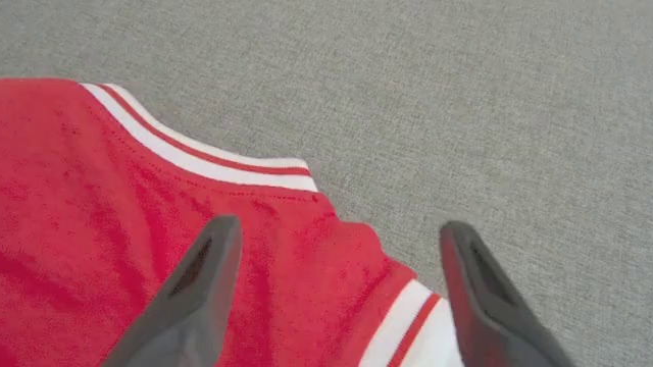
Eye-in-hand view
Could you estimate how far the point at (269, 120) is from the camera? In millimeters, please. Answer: 235
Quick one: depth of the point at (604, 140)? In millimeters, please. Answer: 246
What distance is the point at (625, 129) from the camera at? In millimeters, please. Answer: 251
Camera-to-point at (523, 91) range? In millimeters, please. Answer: 259
